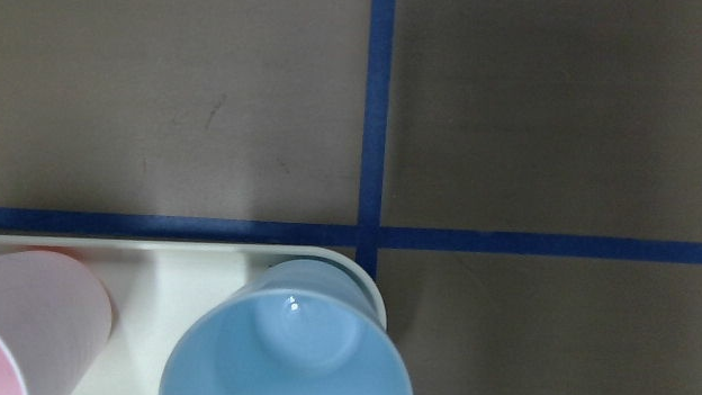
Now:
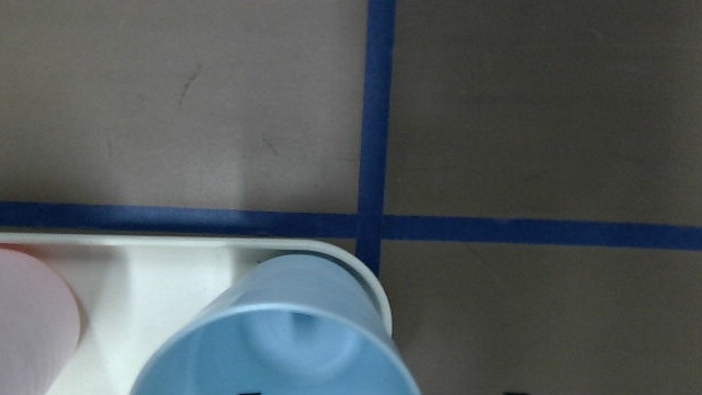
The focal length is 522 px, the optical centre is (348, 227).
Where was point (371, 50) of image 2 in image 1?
[371, 84]
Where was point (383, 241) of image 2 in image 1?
[379, 249]
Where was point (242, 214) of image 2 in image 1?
[256, 224]
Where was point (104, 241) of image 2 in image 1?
[135, 245]
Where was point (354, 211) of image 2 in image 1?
[355, 223]
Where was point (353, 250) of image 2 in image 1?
[353, 257]
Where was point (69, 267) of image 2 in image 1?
[104, 268]
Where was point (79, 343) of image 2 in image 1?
[109, 337]
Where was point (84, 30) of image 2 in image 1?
[127, 65]
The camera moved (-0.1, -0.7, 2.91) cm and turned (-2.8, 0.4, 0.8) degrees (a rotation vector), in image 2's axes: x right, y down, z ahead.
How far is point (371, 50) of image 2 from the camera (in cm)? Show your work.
Same point in image 1: (371, 84)
Lens distortion: small
Without the rotation = (371, 84) rotated by (2.8, -0.4, -0.8) degrees = (365, 56)
Parallax in x = 365 - 371 = -6 px, too small to triangulate
Estimated depth ≈ 19.0 cm
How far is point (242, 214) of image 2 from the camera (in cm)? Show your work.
Same point in image 1: (256, 224)
Lens distortion: small
Without the rotation = (256, 224) rotated by (2.8, -0.4, -0.8) degrees = (252, 200)
Parallax in y = 200 - 214 = -14 px
Pixels from centre = 200 - 227 = -27 px
Depth = (focal length × move down - pixels from centre × move ahead) / parallax = (522 × (-0.7) - (-27) × 2.91) / (-14) = (-365.4 - (-78.57)) / (-14) = -286.83 / (-14) = 20.5 cm
